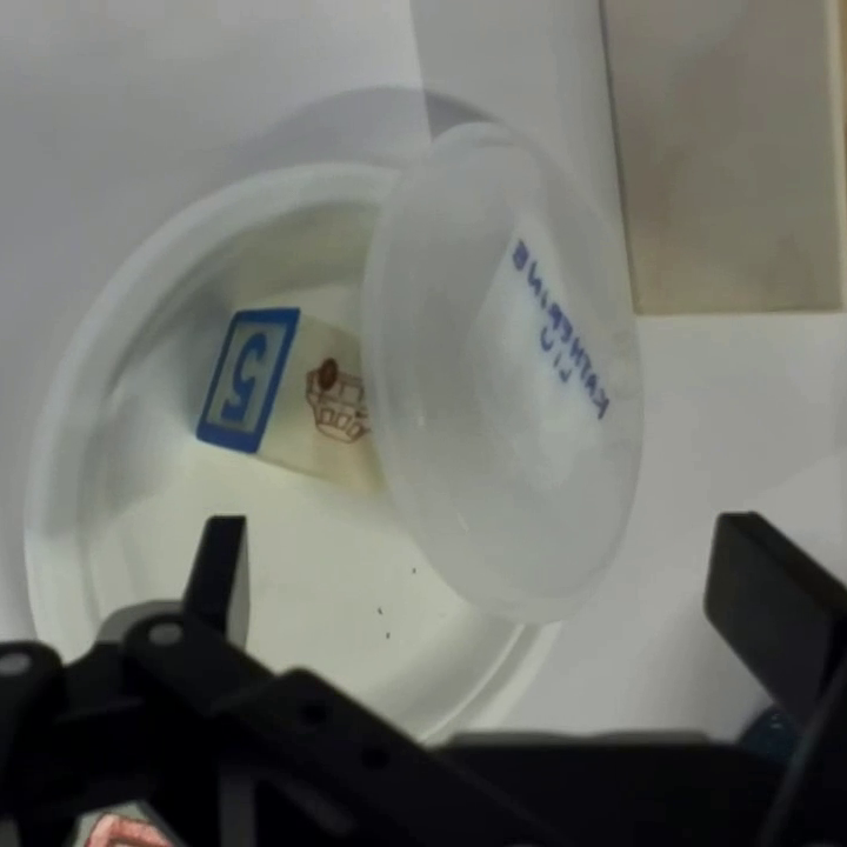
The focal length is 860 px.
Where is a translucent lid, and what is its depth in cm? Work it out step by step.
Location: (500, 351)
Opposite edges: (479, 124), (524, 620)
Apparent span = √((524 − 479)² + (620 − 124)²) = 498 px
Actual span ≈ 12.1 cm
Depth = focal length × actual span ÷ apparent span = 860 × 12.1 ÷ 498 = 20.9 cm
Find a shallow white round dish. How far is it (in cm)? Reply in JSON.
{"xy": [359, 615], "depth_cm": 20.5}
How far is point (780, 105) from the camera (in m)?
0.208
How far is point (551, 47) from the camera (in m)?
0.231
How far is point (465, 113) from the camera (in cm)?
21.7
